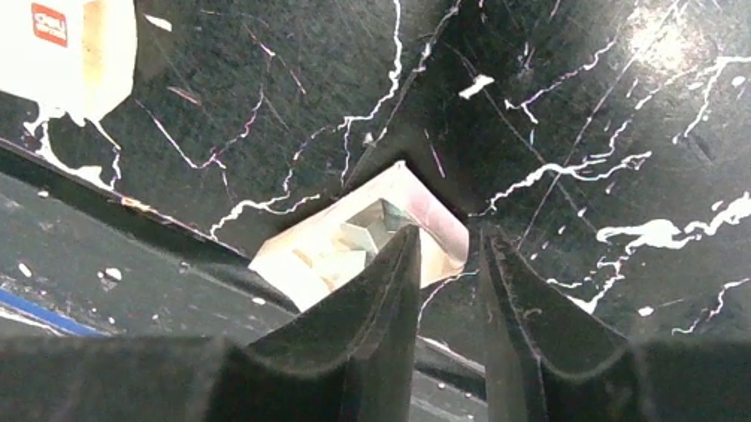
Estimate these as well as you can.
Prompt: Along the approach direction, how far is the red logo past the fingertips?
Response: Around 2.0 cm to go.

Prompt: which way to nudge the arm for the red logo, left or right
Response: The answer is left.

